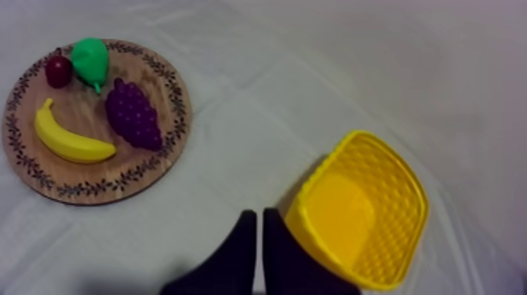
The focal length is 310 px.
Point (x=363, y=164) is 4.7 centimeters above the table.
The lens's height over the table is 38.3 centimeters.
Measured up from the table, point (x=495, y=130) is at 17.3 centimeters.
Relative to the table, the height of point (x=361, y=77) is 4.7 centimeters.
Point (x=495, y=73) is 25.4 centimeters above the table.
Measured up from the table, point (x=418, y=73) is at 13.8 centimeters.
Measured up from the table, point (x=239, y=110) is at 0.0 centimeters.
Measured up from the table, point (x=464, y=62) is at 22.0 centimeters.
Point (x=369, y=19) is 15.5 centimeters above the table.
